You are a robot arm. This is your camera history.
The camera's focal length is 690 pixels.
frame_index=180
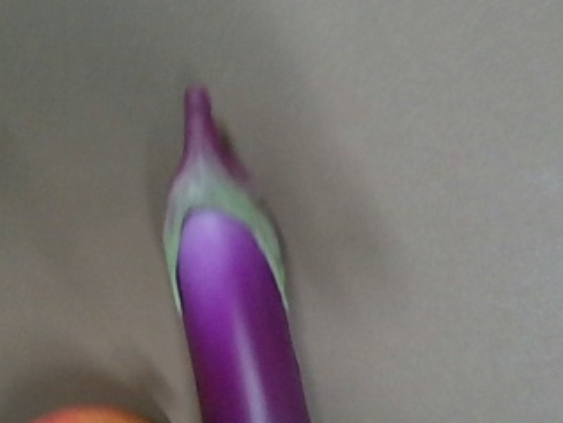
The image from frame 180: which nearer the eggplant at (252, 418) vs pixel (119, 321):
the eggplant at (252, 418)
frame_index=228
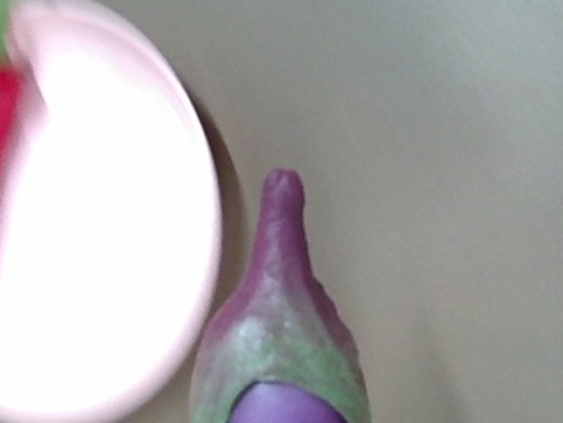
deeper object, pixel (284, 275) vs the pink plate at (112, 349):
the pink plate at (112, 349)
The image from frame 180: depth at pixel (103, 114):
25.2 centimeters
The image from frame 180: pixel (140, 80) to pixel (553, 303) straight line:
16.7 centimeters
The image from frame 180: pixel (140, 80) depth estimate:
24.9 centimeters
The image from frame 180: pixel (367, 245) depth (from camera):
24.5 centimeters
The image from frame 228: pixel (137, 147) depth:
33.5 centimeters
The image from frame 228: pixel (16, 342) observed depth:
35.8 centimeters
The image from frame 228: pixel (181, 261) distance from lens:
32.0 centimeters
